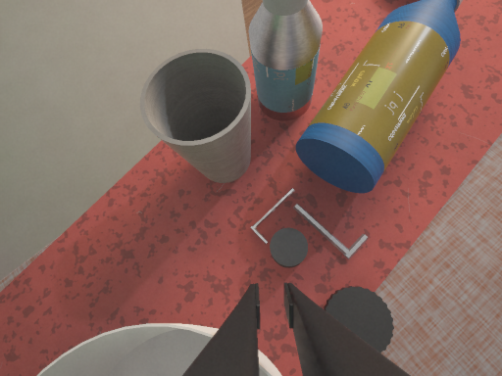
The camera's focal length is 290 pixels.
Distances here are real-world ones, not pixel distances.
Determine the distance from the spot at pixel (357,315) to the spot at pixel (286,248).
7.1 cm
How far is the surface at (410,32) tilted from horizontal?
8°
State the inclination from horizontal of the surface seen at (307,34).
60°
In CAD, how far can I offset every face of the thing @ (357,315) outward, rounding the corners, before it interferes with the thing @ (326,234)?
2.0 cm
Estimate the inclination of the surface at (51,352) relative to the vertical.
90°
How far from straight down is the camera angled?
19°
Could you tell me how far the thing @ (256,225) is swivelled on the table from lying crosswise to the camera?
43°
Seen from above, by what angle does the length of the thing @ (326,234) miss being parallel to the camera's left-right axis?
46°
